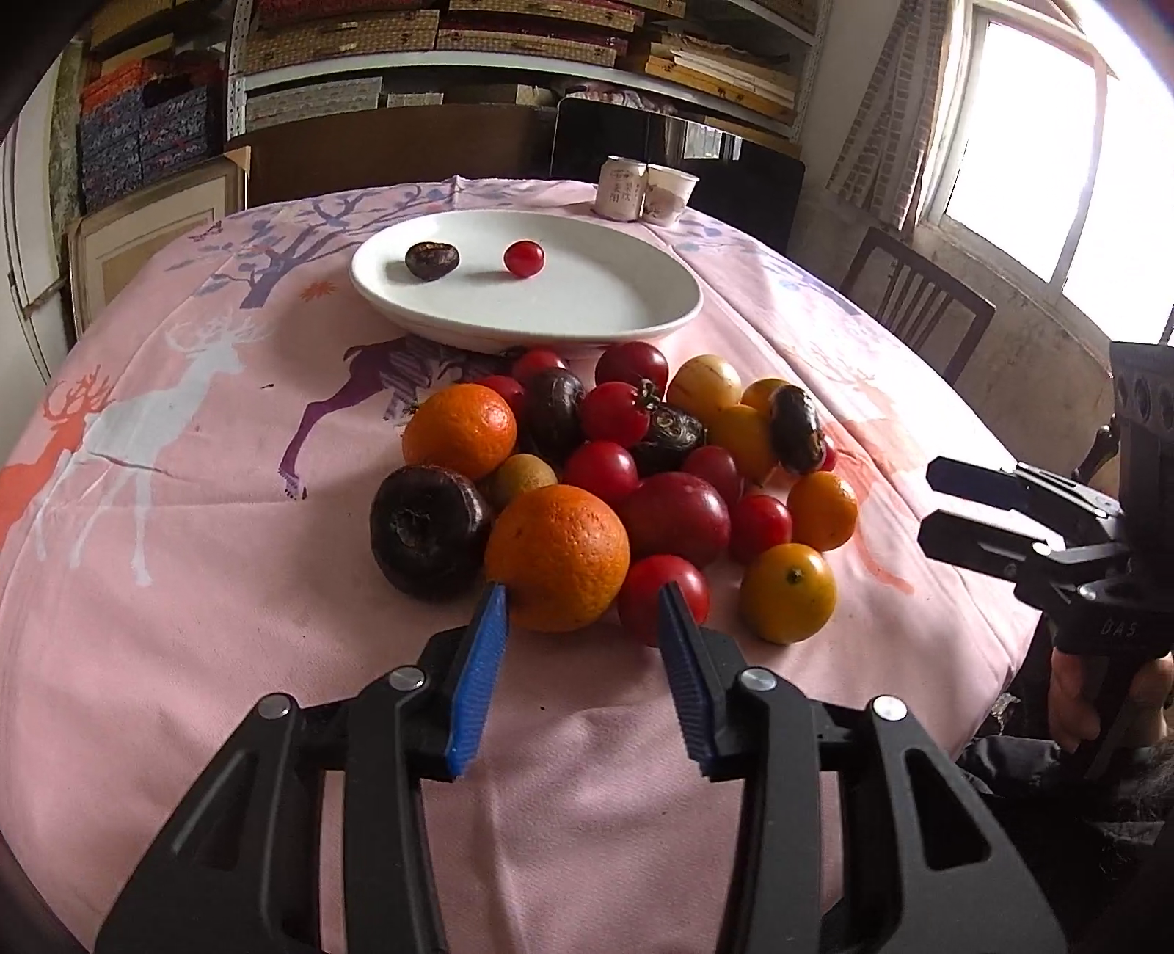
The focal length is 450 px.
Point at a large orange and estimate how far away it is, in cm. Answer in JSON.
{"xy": [557, 558], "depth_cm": 12.2}
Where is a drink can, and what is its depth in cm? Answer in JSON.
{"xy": [621, 189], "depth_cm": 51.3}
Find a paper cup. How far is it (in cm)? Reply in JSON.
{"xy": [669, 193], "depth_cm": 52.1}
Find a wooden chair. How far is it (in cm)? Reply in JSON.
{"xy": [917, 309], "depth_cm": 73.7}
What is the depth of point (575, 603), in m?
0.123
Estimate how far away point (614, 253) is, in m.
0.373
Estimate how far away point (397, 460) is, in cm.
19.1
